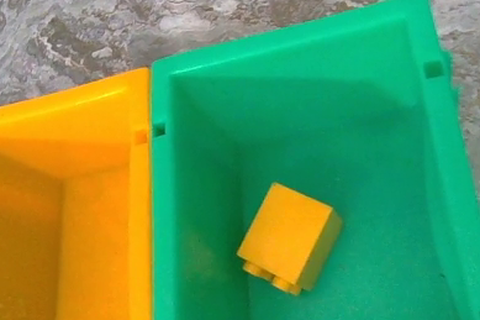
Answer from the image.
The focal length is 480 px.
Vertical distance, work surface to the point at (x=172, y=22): 0 mm
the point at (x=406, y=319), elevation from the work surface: 0 mm
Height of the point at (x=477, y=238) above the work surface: 78 mm
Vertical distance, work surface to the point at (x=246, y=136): 17 mm
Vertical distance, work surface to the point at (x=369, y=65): 52 mm
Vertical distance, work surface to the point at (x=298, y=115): 21 mm
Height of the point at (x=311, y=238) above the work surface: 35 mm
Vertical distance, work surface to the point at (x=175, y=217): 79 mm
